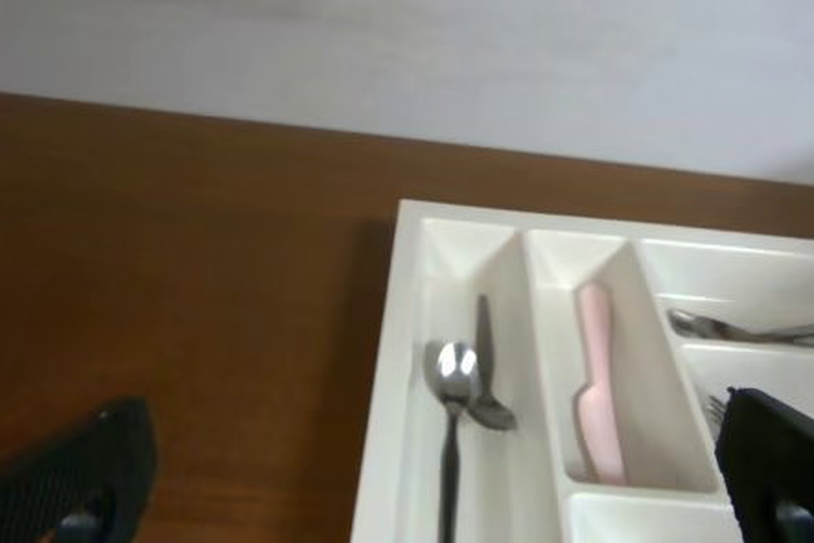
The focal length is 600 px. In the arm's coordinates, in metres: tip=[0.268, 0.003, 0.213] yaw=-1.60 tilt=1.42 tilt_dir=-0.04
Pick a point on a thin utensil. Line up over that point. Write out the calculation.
Thin utensil: at (490, 413)
Spot straight below the gripper: below the picture
Gap right in the picture ≈ 0.051 m
Gap up in the picture ≈ 0.164 m
Picture right, in the arm's axes = (cos(yaw), sin(yaw)) = (cos(-1.60), sin(-1.60)) = (-0.029, -1.000)
Picture up, in the arm's axes = (-sin(yaw), cos(yaw)) = (1.000, -0.029)
Move = gap right * picture right + gap up * picture up = 0.051 * (-0.029, -1.000) + 0.164 * (1.000, -0.029) = (0.163, -0.056) m
Target = tip + move = (0.268, 0.003) + (0.163, -0.056) = (0.431, -0.053) m
Length of the move = sqrt(0.163^2 + (-0.056)^2) = 0.172 m
Lined up already (within 0.02 m)? 0.172 >= 0.02, so no
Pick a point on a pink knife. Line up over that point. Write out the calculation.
Pink knife: at (593, 405)
Spot straight below the gripper: below the picture
Gap right in the picture ≈ 0.117 m
Gap up in the picture ≈ 0.176 m
Picture right, in the arm's axes = (cos(yaw), sin(yaw)) = (cos(-1.60), sin(-1.60)) = (-0.029, -1.000)
Picture up, in the arm's axes = (-sin(yaw), cos(yaw)) = (1.000, -0.029)
Move = gap right * picture right + gap up * picture up = 0.117 * (-0.029, -1.000) + 0.176 * (1.000, -0.029) = (0.173, -0.122) m
Target = tip + move = (0.268, 0.003) + (0.173, -0.122) = (0.441, -0.119) m
Length of the move = sqrt(0.173^2 + (-0.122)^2) = 0.212 m
Lined up already (within 0.02 m)? 0.212 >= 0.02, so no
